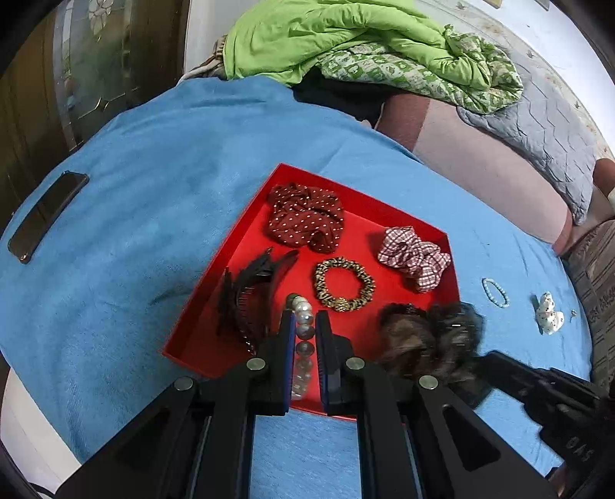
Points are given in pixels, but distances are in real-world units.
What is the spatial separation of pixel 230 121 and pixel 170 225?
0.870 feet

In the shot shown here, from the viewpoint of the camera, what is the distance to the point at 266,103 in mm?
433

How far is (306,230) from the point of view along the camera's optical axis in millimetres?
220

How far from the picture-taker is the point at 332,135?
1.399ft

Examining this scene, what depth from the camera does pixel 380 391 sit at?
64 mm

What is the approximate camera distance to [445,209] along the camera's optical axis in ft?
1.256

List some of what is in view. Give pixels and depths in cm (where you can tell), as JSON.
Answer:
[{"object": "dark phone", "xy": [48, 215]}, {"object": "white spotted scrunchie", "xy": [550, 313]}, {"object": "red tray", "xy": [200, 326], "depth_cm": 16.3}, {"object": "pearl bracelet", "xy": [302, 334]}, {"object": "leopard-print hair tie", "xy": [344, 284]}, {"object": "red-and-white checked scrunchie", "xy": [413, 255], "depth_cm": 23.0}]

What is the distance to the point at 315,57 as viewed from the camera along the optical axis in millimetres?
455

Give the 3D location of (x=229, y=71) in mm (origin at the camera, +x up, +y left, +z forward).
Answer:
(504, 206, 471)

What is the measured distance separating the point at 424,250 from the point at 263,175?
0.219 meters

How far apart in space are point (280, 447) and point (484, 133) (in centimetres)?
73.2

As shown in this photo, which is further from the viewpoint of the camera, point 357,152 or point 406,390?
point 357,152

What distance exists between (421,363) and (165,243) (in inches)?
9.37

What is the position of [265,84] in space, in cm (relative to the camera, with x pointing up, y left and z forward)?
(41.5, 9.6, 45.3)

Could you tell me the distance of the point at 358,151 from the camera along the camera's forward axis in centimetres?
41.5

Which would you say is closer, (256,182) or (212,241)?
(212,241)

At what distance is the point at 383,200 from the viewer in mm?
336

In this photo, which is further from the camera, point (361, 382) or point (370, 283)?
point (370, 283)
